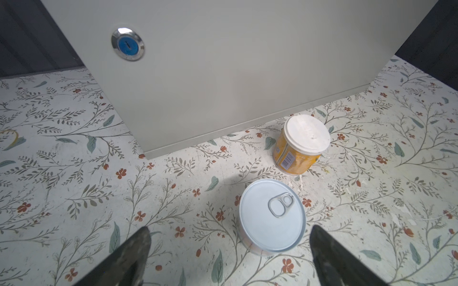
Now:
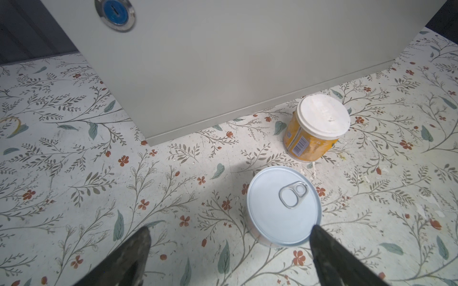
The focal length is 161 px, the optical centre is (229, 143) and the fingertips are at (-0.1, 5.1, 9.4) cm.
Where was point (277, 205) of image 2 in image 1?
[266, 214]
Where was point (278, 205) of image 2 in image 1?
[268, 215]
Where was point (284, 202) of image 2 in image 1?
[273, 212]
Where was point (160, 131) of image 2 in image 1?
[158, 146]
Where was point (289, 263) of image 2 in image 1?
[278, 270]
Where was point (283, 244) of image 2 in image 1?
[274, 250]
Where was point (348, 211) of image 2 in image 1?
[332, 220]
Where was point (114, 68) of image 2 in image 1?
[121, 89]
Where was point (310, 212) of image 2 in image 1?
[296, 221]
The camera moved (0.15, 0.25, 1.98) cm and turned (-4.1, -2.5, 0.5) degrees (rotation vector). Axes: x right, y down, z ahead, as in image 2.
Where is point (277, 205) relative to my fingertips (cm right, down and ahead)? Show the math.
Same point in image 1: (266, 214)
Lens distortion: small
With the camera's turn undone = (266, 214) rotated by (4.1, 2.5, -0.5) degrees = (273, 201)
Disparity in x = 273 - 277 = -4 px, too small to triangulate
Depth ≈ 16.5 cm
Right of the camera ≈ 4.9 cm
Down from the camera ≈ 6.0 cm
From the fingertips = (right, down, depth) - fingertips = (4.9, 6.0, 16.5) - (-0.1, 5.1, 9.4) = (5.0, 0.9, 7.1) cm
Is that point where the fingertips would close? no
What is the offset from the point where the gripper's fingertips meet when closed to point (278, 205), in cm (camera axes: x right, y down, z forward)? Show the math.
Same point in image 1: (268, 215)
Lens distortion: small
With the camera's turn undone = (268, 215) rotated by (4.1, 2.5, -0.5) degrees = (275, 202)
Disparity in x = 275 - 278 = -3 px, too small to triangulate
Depth ≈ 16.4 cm
Right of the camera ≈ 5.1 cm
Down from the camera ≈ 6.0 cm
From the fingertips = (right, down, depth) - fingertips = (5.1, 6.0, 16.4) - (-0.1, 5.1, 9.4) = (5.2, 0.9, 7.0) cm
Is that point where the fingertips would close? no
